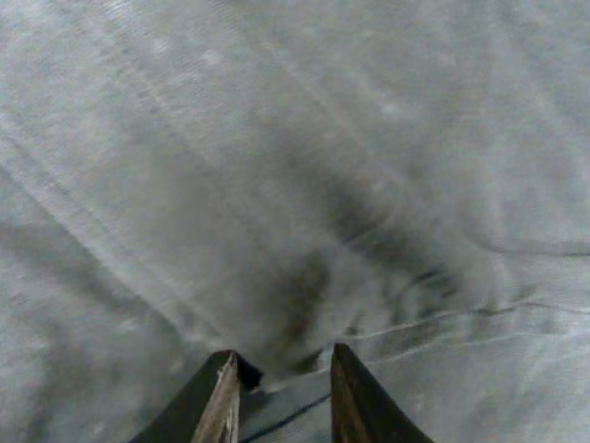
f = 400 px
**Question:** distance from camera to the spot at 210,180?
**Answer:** About 10.0 cm.

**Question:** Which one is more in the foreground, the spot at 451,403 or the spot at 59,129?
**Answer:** The spot at 59,129.

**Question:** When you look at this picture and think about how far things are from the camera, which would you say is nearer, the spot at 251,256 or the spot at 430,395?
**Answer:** The spot at 251,256.

